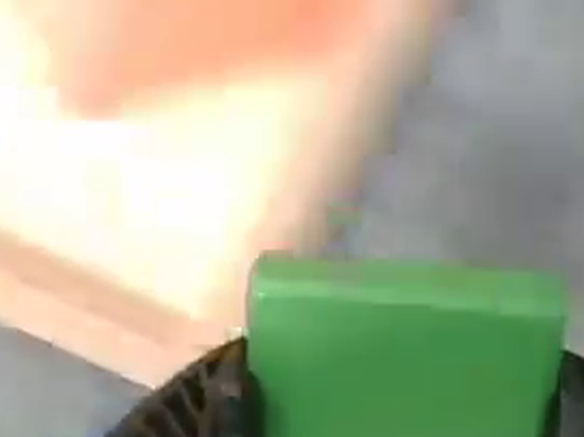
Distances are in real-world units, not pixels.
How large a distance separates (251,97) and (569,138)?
0.167 feet

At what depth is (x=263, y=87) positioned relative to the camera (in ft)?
0.480

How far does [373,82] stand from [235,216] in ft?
0.104

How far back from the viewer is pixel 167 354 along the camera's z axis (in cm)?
16.4

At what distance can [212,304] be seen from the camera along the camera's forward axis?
16.2 centimetres

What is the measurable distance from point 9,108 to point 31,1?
1.8 cm

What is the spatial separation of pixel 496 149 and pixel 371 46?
3.0 centimetres

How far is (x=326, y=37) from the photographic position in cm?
14.0

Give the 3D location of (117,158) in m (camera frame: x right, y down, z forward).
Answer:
(-0.027, -0.009, 0.156)

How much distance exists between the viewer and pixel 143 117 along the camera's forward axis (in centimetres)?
15.2

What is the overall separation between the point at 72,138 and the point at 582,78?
0.262 ft

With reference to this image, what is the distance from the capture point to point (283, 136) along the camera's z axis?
0.149m

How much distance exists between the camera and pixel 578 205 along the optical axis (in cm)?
15.8

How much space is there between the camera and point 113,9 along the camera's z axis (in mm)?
141

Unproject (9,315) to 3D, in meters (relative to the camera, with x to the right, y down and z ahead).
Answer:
(-0.045, 0.016, 0.163)

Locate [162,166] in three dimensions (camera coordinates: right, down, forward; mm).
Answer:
(-20, -8, 156)

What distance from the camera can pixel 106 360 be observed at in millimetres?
165
